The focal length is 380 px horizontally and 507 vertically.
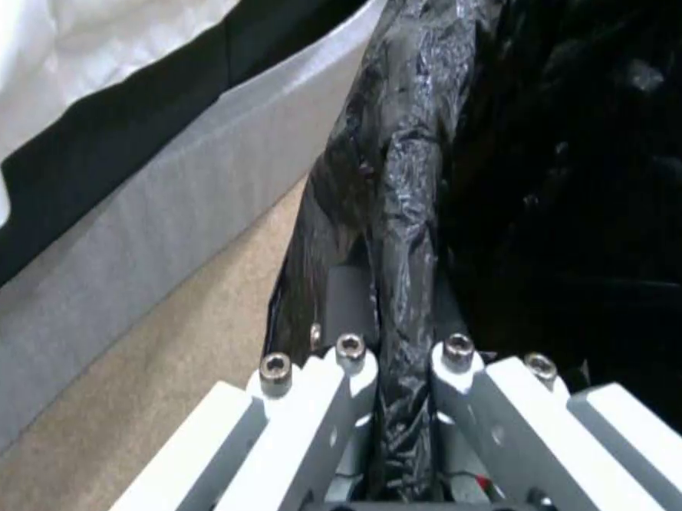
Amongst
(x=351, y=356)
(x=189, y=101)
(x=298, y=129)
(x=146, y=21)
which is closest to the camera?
(x=351, y=356)

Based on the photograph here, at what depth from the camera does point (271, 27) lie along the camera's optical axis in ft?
1.757

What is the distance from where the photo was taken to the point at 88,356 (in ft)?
1.512

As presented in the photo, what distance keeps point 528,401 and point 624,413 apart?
1.8 centimetres

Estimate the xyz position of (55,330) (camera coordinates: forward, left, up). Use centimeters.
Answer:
(40.5, 31.2, -6.2)

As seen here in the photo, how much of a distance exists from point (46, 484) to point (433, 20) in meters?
0.508

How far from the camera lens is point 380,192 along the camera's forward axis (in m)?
0.104

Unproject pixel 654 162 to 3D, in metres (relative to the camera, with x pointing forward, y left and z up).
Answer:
(0.172, -0.149, 0.033)

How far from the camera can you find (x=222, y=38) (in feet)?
1.499

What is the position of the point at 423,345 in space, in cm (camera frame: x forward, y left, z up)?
(8.8, -2.0, -1.6)

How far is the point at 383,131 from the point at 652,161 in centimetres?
15.0

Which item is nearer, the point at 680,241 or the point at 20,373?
the point at 680,241

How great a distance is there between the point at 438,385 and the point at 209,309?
20.04 inches

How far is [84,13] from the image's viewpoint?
9.77 inches

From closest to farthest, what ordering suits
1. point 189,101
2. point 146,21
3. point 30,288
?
point 146,21
point 30,288
point 189,101

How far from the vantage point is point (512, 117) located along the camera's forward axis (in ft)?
0.554

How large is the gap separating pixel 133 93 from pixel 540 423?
0.413 meters

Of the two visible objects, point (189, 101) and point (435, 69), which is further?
point (189, 101)

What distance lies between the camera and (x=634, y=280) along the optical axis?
0.650 ft

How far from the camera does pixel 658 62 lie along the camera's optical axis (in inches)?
6.15

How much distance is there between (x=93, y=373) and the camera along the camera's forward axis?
0.469 metres

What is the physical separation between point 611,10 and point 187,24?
0.326 meters

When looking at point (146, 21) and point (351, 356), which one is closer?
point (351, 356)
